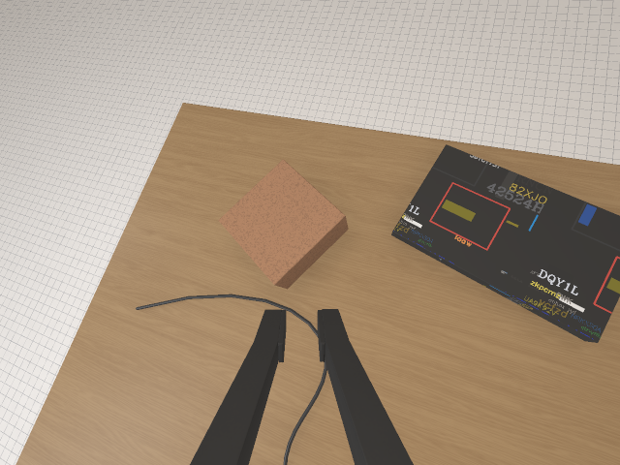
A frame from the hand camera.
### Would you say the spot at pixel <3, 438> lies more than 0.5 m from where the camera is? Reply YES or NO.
YES

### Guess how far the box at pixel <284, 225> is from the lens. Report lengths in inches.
14.4 in

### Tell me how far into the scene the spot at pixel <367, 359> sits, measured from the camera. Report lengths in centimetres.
36.2 cm

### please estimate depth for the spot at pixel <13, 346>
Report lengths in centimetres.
122.8 cm

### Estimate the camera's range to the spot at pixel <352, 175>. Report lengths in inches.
17.2 in

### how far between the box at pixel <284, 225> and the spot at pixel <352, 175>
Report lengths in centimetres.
14.4 cm

